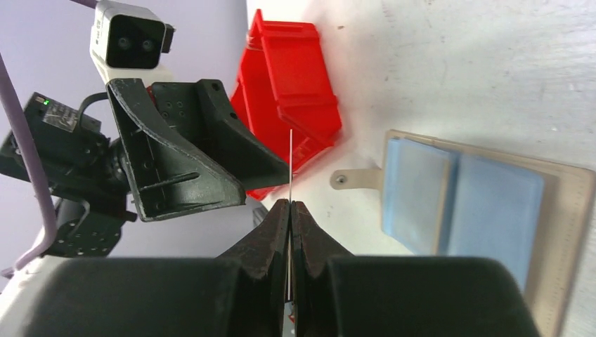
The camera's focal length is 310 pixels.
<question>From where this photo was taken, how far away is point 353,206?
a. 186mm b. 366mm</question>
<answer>b</answer>
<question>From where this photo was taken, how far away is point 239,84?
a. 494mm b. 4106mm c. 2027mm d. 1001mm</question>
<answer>a</answer>
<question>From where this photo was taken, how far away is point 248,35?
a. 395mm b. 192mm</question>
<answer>a</answer>
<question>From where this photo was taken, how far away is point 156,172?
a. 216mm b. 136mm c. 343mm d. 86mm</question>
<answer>a</answer>
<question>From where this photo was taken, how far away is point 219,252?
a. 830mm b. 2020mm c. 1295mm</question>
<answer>a</answer>
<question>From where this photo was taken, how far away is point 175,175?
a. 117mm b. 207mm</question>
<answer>b</answer>
